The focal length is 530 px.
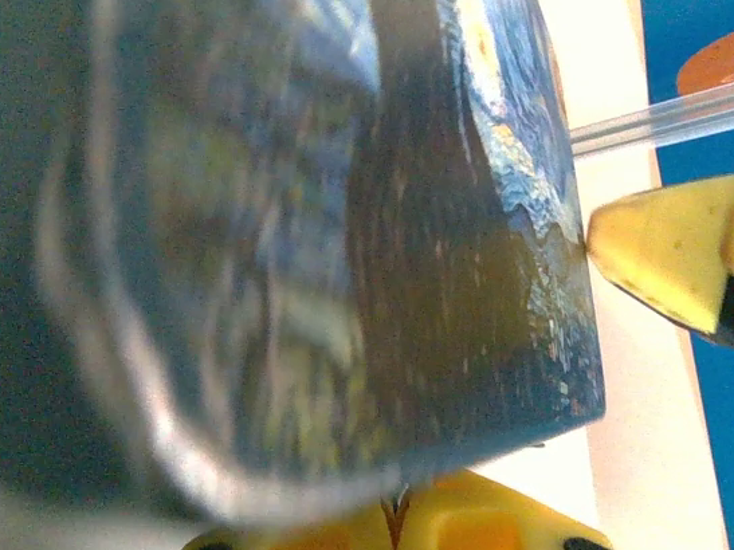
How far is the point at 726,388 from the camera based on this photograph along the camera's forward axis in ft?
1.916

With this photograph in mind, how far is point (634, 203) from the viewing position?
17.1 centimetres

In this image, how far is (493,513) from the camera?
7.0 cm

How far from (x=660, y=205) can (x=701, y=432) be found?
547 mm

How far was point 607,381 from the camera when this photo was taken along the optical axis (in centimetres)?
64.4

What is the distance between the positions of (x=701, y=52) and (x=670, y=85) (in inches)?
2.23

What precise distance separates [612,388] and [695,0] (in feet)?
1.409

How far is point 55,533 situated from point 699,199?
0.640 ft

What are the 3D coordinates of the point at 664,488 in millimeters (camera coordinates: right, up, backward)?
(347, -250, -590)

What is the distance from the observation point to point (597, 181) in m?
0.707

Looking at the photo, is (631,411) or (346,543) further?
(631,411)

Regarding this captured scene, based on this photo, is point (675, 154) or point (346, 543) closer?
point (346, 543)

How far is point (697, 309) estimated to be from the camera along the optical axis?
0.581 feet

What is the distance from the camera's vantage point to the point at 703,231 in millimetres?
173

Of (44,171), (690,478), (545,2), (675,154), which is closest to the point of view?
(44,171)

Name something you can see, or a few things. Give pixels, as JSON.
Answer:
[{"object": "tin box", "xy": [294, 236]}]

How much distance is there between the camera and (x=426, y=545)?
6.2cm

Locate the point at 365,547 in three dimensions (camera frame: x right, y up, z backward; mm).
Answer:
(0, -33, -62)
